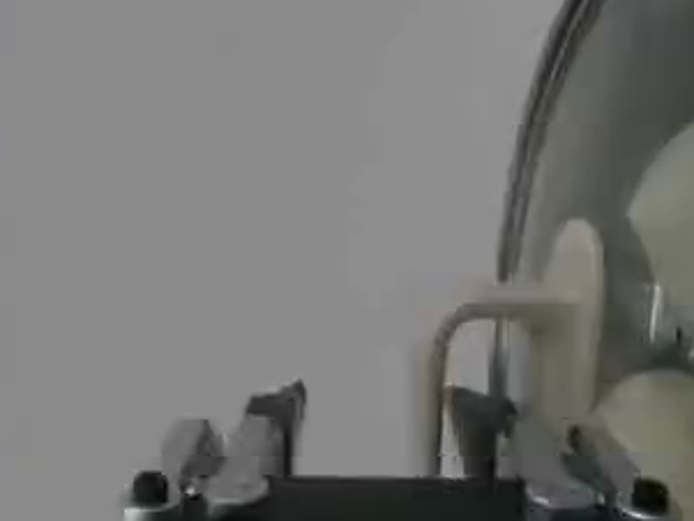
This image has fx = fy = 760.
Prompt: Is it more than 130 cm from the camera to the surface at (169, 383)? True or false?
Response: False

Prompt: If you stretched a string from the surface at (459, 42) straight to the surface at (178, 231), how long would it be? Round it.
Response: 23 cm

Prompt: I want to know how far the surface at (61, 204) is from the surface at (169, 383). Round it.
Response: 14 cm

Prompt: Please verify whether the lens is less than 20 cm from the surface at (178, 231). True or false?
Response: False

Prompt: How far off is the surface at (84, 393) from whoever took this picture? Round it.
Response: 52 cm

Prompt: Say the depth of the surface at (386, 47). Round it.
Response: 52 cm

